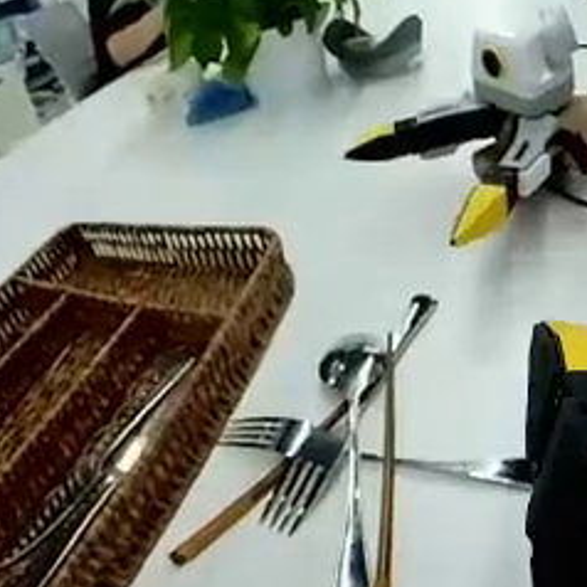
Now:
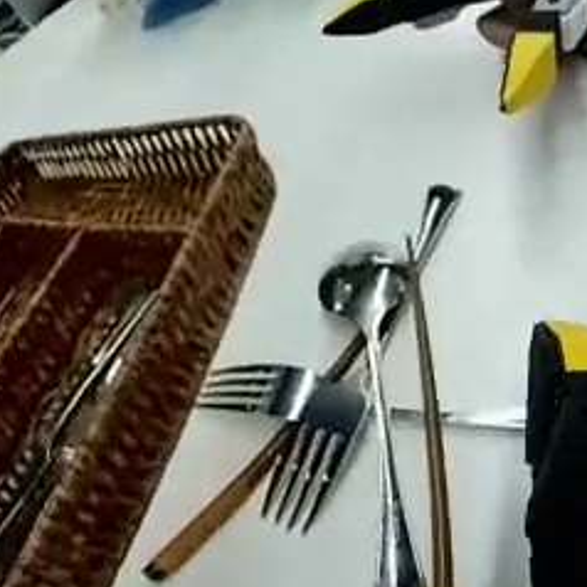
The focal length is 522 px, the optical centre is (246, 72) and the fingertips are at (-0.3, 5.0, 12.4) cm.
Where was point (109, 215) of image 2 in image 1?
[156, 295]
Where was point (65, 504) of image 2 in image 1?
[123, 499]
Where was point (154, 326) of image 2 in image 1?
[196, 382]
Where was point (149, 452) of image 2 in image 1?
[181, 472]
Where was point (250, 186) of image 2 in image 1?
[275, 284]
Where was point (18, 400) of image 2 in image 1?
[78, 431]
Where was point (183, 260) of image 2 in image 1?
[221, 337]
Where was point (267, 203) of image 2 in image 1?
[286, 299]
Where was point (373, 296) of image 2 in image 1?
[358, 375]
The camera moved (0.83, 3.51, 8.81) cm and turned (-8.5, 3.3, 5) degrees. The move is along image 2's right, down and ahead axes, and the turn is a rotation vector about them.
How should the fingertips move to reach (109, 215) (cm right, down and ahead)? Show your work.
Same point in image 1: (156, 295)
Lens distortion: large, but it mostly cancels out here
Without the rotation = (156, 295) rotated by (8.5, -3.3, -5) degrees = (146, 218)
Shift in x = 146 - 109 = 37 px
Pixels from centre = 146 - 246 = -100 px
Depth = (focal length * move right - pixels from centre * move ahead) / shift = (522 * 0.83 - (-100) * 8.81) / 37 = (433.26 - (-881)) / 37 = 1314.26 / 37 = 35.5 cm
Right of the camera: about -9.8 cm
Down from the camera: about 10.2 cm
Offset = (right, down, depth) - fingertips = (-9.8, 10.2, 35.5) - (-0.3, 5.0, 12.4) = (-9.5, 5.2, 23.1) cm
Between the fingers? no
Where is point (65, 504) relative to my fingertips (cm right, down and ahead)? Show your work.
Same point in image 1: (123, 499)
Lens distortion: too large to triangulate
Estimated depth: about 13.2 cm
Right of the camera: about -6.6 cm
Down from the camera: about 15.7 cm
Offset = (right, down, depth) - fingertips = (-6.6, 15.7, 13.2) - (-0.3, 5.0, 12.4) = (-6.3, 10.7, 0.8) cm
Between the fingers? no
